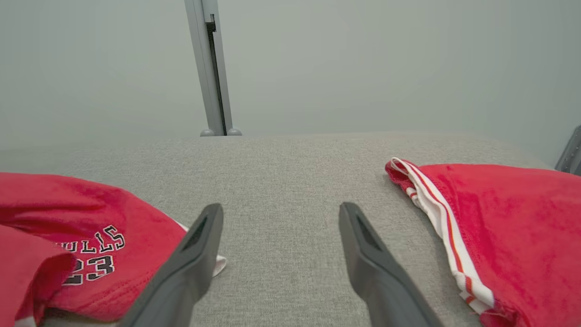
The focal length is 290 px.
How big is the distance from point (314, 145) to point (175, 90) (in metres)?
0.49

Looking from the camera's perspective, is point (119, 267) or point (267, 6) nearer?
point (119, 267)

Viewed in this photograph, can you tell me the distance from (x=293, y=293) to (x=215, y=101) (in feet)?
2.12

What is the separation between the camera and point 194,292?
0.08m

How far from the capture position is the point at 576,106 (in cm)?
79.1

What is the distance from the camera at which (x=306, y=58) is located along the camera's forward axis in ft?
2.31

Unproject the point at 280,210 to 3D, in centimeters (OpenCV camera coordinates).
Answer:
(-0.9, 4.2, 25.9)

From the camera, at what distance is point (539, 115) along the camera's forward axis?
799 mm

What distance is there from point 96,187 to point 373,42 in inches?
25.76

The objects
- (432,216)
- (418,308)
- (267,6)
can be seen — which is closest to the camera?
(418,308)

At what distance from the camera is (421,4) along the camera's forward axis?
2.176 feet

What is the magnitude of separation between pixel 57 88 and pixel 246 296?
81.6cm

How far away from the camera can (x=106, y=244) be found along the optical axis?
0.21m

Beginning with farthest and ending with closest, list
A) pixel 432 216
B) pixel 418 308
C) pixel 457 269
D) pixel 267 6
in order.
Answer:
pixel 267 6
pixel 432 216
pixel 457 269
pixel 418 308

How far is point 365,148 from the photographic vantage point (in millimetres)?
384

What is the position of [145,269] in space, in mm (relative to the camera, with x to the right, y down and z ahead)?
(-99, 73, 187)

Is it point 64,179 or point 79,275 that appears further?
point 64,179

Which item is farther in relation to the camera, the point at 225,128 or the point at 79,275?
the point at 225,128

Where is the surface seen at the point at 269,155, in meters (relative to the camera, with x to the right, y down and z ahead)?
(-0.027, -0.010, 0.362)

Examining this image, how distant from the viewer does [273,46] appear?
0.69 meters

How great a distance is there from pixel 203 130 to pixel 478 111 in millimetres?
735

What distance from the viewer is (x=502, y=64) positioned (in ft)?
2.40

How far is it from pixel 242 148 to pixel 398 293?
1.107ft
